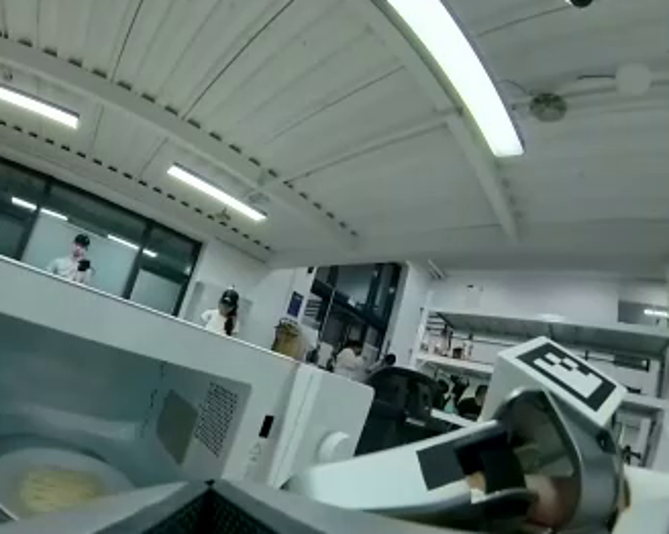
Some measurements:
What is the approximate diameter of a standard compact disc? A standard compact disc is approximately 12 centimetres in diameter.
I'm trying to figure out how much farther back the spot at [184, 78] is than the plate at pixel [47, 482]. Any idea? About 6.8 feet
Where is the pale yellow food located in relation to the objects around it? The pale yellow food is on a plate inside the microwave.
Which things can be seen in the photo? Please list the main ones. Microwave, plate of food, people, ceiling lights, shelves, gripper device with a printed marker
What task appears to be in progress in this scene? Food appears to be being heated in, or moved into or out of, a microwave.
